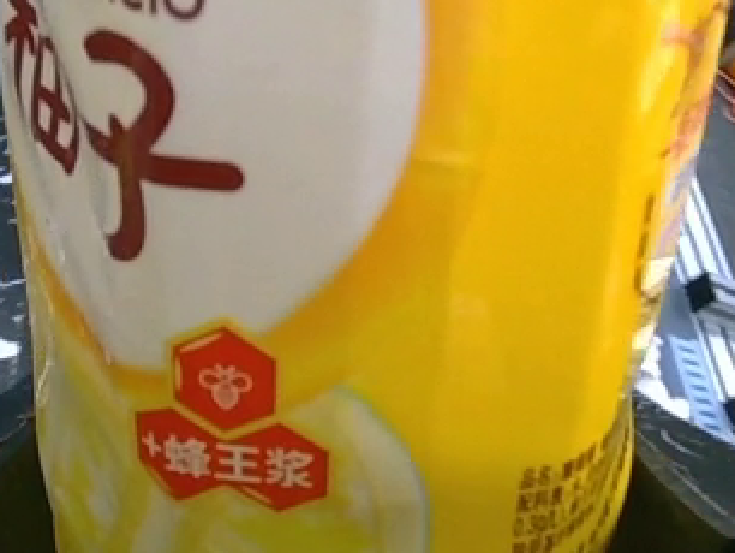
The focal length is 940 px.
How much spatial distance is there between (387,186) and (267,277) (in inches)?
0.42

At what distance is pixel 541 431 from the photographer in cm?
7.5

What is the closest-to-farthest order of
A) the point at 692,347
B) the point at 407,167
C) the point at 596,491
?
the point at 407,167 → the point at 596,491 → the point at 692,347

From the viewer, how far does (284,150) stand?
6.2 centimetres

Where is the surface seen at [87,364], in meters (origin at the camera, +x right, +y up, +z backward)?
(-0.022, -0.007, -0.074)

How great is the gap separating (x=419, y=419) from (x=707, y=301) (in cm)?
78.8

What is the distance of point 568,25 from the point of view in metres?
0.061

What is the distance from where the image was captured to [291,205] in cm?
6.4

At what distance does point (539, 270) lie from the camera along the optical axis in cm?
6.8

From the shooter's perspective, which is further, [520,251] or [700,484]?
[700,484]

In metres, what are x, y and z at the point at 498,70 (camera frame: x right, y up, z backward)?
(0.008, 0.013, -0.061)

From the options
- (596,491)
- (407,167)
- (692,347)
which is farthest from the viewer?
(692,347)

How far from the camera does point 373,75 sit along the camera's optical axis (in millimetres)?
60

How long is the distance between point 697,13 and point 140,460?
0.054 meters

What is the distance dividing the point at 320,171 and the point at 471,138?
0.034 ft

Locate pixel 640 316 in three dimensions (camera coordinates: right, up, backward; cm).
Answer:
(2.2, -0.3, -7.6)

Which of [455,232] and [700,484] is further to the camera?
[700,484]

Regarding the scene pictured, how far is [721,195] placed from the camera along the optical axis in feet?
9.692

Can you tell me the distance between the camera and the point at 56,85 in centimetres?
6.6

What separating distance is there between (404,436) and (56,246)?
30 millimetres

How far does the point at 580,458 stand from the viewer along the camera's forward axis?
0.258ft

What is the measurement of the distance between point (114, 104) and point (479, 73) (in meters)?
0.025
